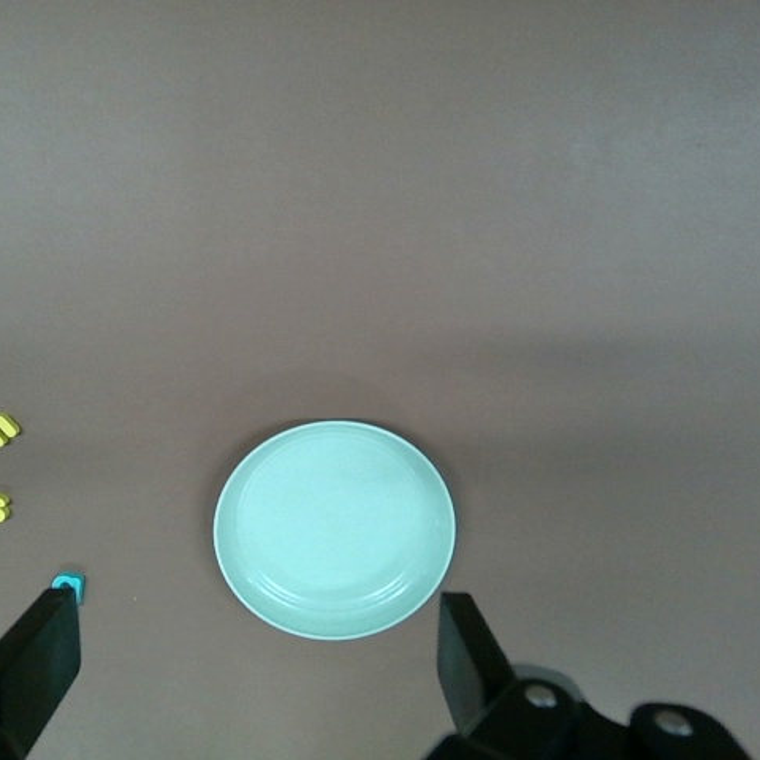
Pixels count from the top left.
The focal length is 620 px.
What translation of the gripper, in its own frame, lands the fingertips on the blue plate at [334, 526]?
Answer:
right 0.040 meters; down 0.104 meters; forward 0.349 meters
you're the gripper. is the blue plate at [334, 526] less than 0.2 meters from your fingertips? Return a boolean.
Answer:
false
